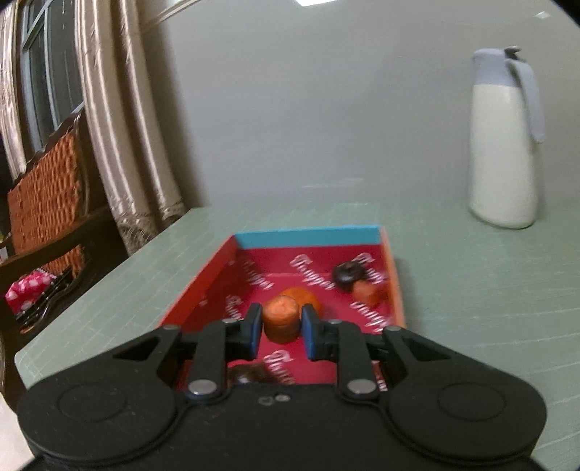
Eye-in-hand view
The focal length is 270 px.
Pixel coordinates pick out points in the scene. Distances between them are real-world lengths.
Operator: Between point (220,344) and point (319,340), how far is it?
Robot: Roughly 3.8 cm
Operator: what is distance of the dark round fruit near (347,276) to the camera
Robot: Roughly 25.8 cm
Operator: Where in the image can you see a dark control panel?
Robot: Dark control panel not visible
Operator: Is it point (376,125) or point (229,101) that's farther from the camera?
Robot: Point (229,101)
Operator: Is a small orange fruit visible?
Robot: Yes
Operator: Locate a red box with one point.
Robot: (214,279)
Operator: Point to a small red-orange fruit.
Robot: (366,292)
